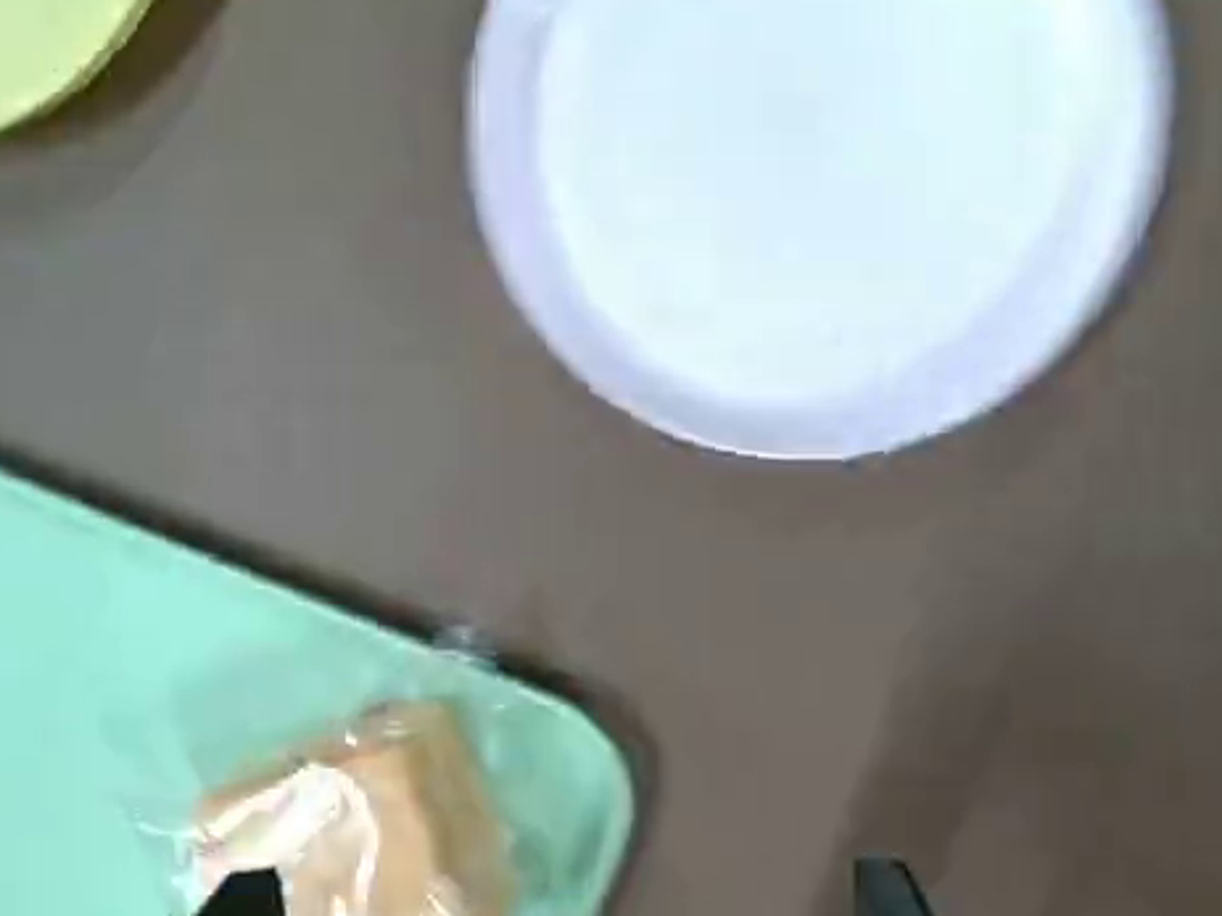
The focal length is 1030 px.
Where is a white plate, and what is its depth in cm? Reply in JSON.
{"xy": [816, 146], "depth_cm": 29.3}
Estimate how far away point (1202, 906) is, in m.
0.312
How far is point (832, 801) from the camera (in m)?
0.319
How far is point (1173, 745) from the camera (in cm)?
30.7
